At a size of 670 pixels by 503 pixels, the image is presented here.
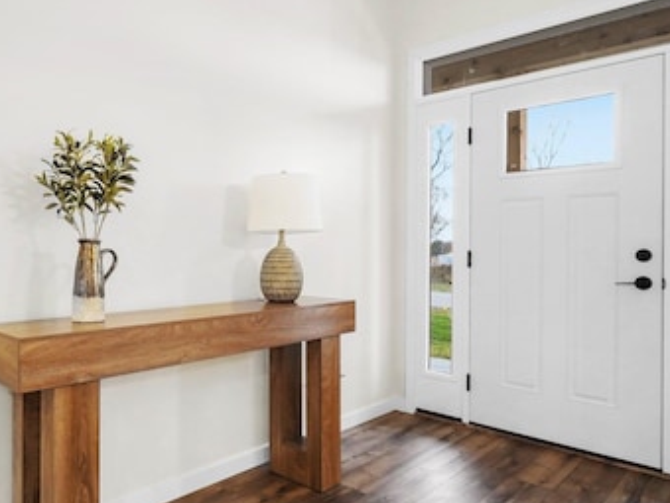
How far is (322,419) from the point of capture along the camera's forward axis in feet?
8.67

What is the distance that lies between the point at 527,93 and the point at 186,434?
2.74 meters

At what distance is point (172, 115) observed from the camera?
2408 millimetres

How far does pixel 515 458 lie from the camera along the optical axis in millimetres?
3223

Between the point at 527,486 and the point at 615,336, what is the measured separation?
0.97 m

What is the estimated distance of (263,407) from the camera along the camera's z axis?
292 cm

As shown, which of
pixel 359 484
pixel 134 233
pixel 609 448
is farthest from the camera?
pixel 609 448

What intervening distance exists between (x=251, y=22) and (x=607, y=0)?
6.31 feet

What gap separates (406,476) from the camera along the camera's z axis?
113 inches

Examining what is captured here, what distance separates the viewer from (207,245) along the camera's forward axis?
2585 mm

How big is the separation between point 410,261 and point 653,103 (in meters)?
1.56

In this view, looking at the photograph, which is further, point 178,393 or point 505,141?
point 505,141

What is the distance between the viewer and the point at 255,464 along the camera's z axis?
112 inches

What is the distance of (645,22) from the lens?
326 centimetres

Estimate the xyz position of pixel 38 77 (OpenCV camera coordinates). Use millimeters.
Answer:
(-1123, -658, 1895)

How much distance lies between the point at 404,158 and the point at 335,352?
1.72m

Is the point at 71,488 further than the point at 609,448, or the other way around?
the point at 609,448

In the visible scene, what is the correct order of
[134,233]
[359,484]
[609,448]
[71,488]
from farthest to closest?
[609,448], [359,484], [134,233], [71,488]

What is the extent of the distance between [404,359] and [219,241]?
6.02 ft

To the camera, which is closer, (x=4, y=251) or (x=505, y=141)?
(x=4, y=251)

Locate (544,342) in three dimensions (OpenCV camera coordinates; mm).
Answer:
(1161, 521, 3489)

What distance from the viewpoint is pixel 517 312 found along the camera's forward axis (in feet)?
11.7

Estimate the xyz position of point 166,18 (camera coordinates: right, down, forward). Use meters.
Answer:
(-0.77, -1.06, 2.38)
